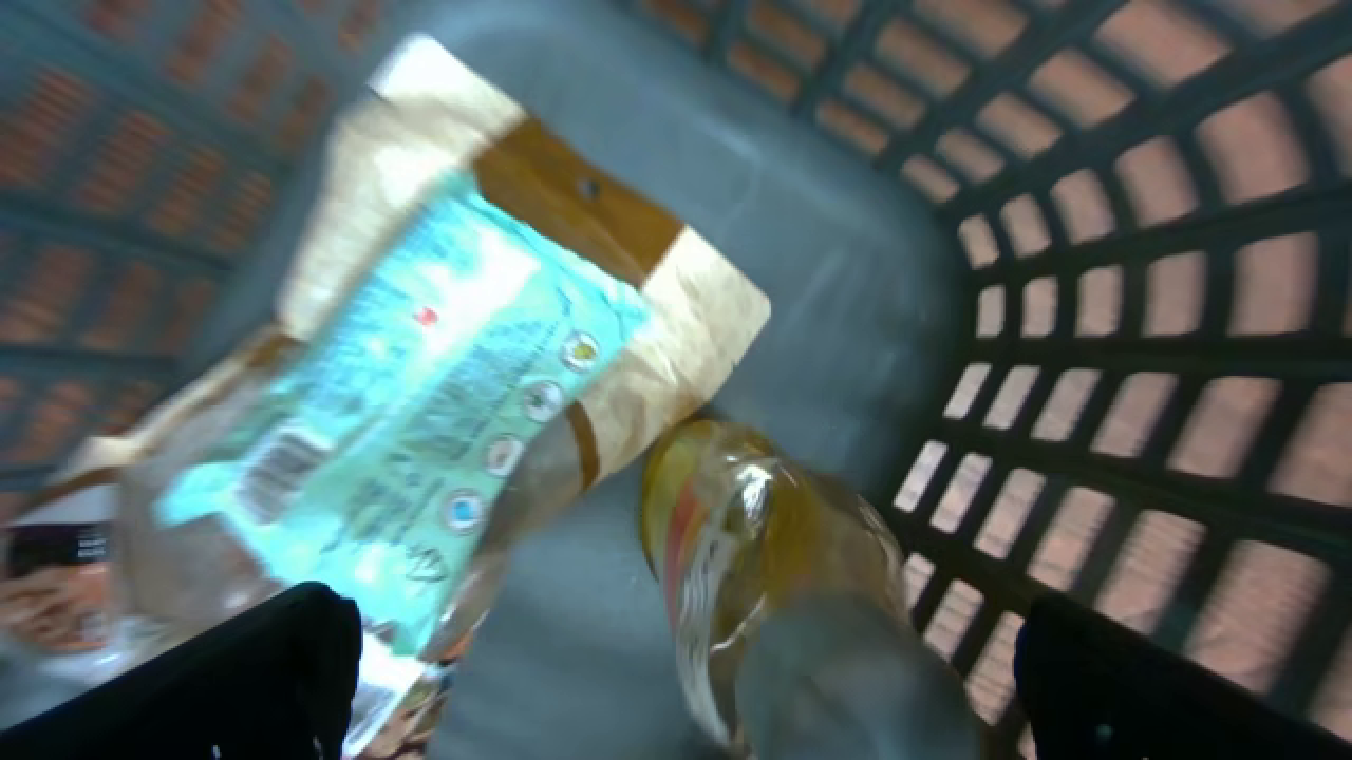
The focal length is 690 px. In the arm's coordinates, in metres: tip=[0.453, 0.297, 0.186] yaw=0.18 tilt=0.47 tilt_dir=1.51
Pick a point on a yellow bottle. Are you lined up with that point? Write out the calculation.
Yellow bottle: pixel (814, 678)
Where the gripper would land: (622, 473)
Offset right in the picture ≈ 0.019 m
Offset up in the picture ≈ -0.007 m
Picture right, in the arm's axes = (cos(yaw), sin(yaw)) = (cos(0.18), sin(0.18)) = (0.984, 0.179)
Picture up, in the arm's axes = (-sin(yaw), cos(yaw)) = (-0.179, 0.984)
Move = offset right × picture right + offset up × picture up = 0.019 × (0.984, 0.179) + (-0.007) × (-0.179, 0.984) = (0.020, -0.003) m
New position = tip + move = (0.453, 0.297) + (0.020, -0.003) = (0.473, 0.294) m
Distance to move = √(0.020² + (-0.003)²) = 0.02022 m
Lined up (within 0.02 m)? 0.02022 ≥ 0.02, so no
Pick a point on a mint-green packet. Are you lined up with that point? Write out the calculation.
Mint-green packet: pixel (349, 482)
Where the gripper would land: (622, 473)
Offset right in the picture ≈ -0.076 m
Offset up in the picture ≈ 0.006 m
Picture right, in the arm's axes = (cos(yaw), sin(yaw)) = (cos(0.18), sin(0.18)) = (0.984, 0.179)
Picture up, in the arm's axes = (-sin(yaw), cos(yaw)) = (-0.179, 0.984)
Move = offset right × picture right + offset up × picture up = -0.076 × (0.984, 0.179) + 0.006 × (-0.179, 0.984) = (-0.076, -0.008) m
New position = tip + move = (0.453, 0.297) + (-0.076, -0.008) = (0.377, 0.289) m
Distance to move = √((-0.076)² + (-0.008)²) = 0.076 m
Lined up (within 0.02 m)? 0.076 ≥ 0.02, so no
